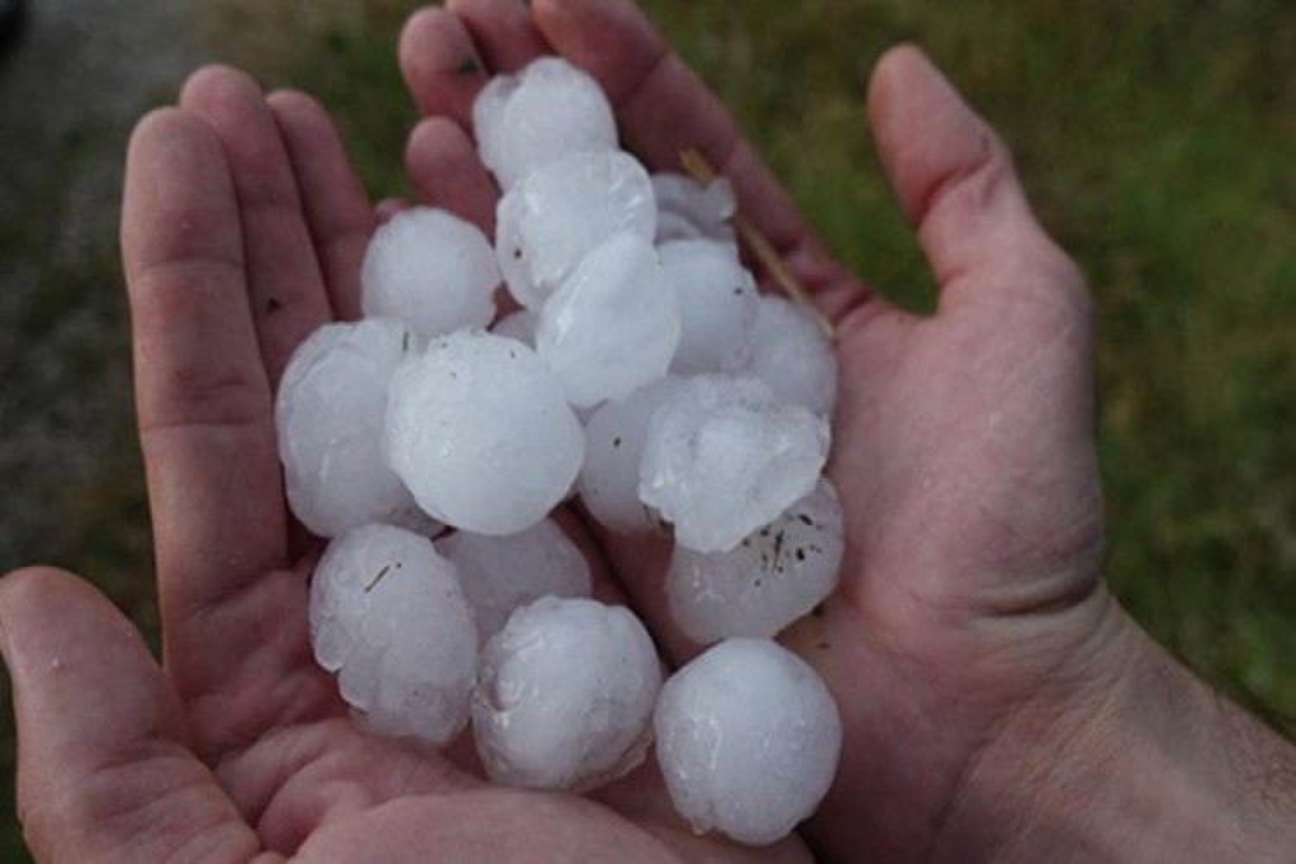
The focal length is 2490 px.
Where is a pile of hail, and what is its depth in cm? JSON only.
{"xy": [560, 425], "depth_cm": 33.9}
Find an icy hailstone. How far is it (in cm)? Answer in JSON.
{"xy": [394, 633], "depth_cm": 33.0}
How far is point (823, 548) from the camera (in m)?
0.35
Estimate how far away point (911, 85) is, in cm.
39.6
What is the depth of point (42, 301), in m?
0.49
